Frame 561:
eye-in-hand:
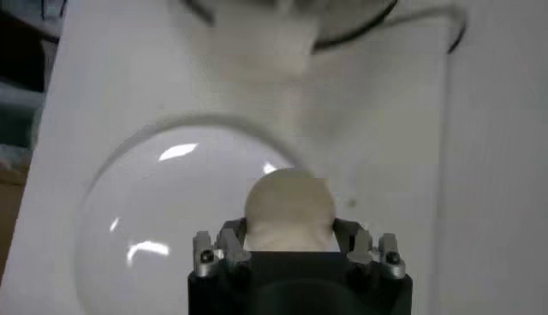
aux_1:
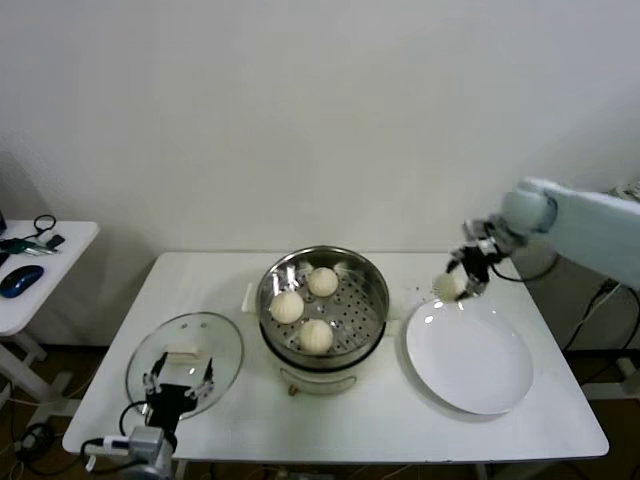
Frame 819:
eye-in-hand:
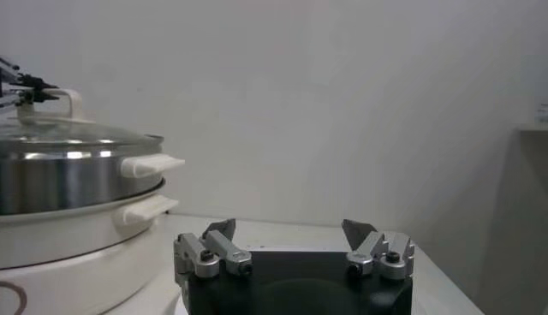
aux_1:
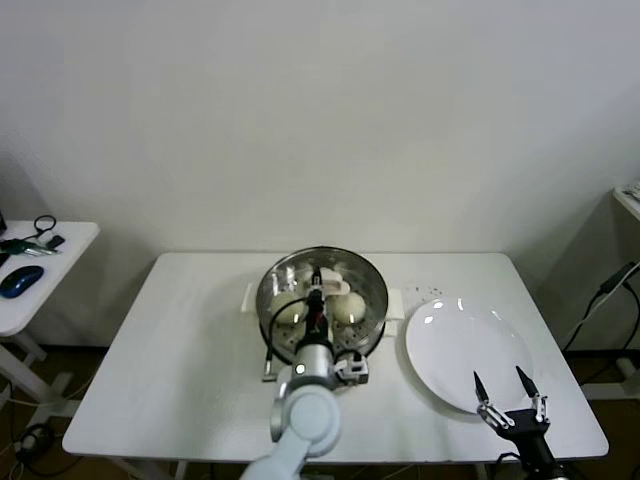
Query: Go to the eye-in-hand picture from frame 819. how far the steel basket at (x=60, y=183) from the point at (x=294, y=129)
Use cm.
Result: It comes to 48.3 centimetres.
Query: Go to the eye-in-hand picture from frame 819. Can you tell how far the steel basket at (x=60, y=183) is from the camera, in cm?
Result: Somewhere near 28.4 centimetres.
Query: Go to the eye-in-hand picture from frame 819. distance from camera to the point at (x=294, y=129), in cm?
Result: 67.9 centimetres, roughly.
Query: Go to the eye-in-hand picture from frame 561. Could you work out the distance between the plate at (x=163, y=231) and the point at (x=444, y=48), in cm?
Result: Around 51.5 centimetres, point to point.
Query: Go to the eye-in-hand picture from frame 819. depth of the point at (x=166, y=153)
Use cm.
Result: About 71.5 centimetres from the camera.
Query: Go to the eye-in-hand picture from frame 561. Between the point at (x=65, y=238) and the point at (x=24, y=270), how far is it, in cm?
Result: Around 5.6 centimetres, point to point.
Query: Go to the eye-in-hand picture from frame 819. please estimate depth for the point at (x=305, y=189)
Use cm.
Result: Its depth is about 69.3 centimetres.
